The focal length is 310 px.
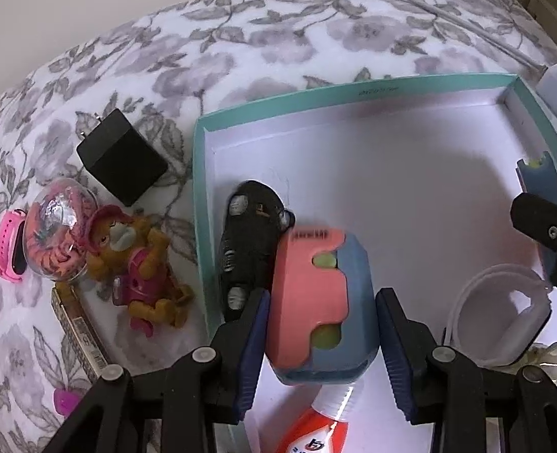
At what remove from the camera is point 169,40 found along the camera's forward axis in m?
0.257

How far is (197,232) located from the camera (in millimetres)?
147

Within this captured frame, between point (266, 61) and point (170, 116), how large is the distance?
0.087 m

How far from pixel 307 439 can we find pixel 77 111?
0.316 m

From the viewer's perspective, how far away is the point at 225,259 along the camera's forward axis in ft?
0.473

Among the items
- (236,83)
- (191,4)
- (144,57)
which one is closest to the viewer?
(236,83)

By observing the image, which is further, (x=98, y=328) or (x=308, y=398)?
(x=98, y=328)

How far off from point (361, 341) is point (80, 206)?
185 mm

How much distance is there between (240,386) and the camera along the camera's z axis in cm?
7.3

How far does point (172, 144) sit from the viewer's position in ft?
0.681

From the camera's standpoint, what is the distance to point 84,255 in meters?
0.171

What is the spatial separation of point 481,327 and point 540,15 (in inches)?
19.12

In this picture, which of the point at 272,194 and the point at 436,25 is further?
the point at 436,25

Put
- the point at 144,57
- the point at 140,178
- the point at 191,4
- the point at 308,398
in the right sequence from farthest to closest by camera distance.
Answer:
1. the point at 191,4
2. the point at 144,57
3. the point at 140,178
4. the point at 308,398

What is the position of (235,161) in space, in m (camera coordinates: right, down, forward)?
(-0.027, -0.040, 0.191)

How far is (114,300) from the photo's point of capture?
0.490 ft

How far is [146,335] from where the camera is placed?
0.511 ft

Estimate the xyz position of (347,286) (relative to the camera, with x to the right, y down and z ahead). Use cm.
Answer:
(2.6, 2.3, 11.5)

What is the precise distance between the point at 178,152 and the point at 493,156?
0.216 metres

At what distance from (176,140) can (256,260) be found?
0.393 ft

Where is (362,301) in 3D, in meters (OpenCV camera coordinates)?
(0.030, 0.028, 0.110)

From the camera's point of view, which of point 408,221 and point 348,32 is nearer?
point 408,221

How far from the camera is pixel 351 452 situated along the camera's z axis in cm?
12.5
